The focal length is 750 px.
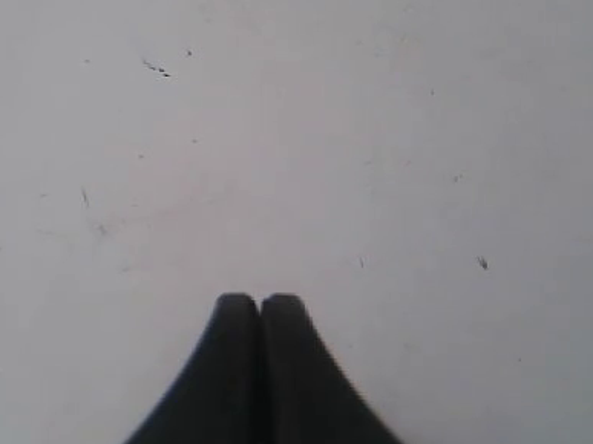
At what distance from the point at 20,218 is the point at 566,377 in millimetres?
183

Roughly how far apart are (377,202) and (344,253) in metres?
0.03

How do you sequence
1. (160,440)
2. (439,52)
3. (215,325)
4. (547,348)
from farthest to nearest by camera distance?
(439,52) → (547,348) → (215,325) → (160,440)

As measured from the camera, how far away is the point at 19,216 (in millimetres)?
258

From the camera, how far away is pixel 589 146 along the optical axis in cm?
29.8

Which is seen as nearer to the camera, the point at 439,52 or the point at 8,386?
the point at 8,386

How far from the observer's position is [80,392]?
0.733ft

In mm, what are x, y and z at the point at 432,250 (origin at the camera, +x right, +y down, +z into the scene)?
(46, 9, 262)

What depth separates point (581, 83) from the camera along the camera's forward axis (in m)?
0.32

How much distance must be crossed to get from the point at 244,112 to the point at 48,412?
134 mm

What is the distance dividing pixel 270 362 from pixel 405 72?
0.787ft

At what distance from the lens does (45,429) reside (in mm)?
217

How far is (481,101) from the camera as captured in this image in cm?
30.8

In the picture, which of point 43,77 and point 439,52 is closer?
point 43,77

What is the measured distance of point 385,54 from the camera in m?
0.32

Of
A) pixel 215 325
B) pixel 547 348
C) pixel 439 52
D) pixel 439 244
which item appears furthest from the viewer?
pixel 439 52

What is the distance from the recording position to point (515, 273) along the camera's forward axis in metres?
0.26

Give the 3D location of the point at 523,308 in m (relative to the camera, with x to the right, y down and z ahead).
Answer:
(0.072, 0.027, 0.252)

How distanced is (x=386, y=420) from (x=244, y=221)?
81mm

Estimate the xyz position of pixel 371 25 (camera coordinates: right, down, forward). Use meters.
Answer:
(0.034, -0.088, 0.334)

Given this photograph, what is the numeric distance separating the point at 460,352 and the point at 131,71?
170mm

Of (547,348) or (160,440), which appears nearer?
(160,440)

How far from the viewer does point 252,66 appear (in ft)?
1.03
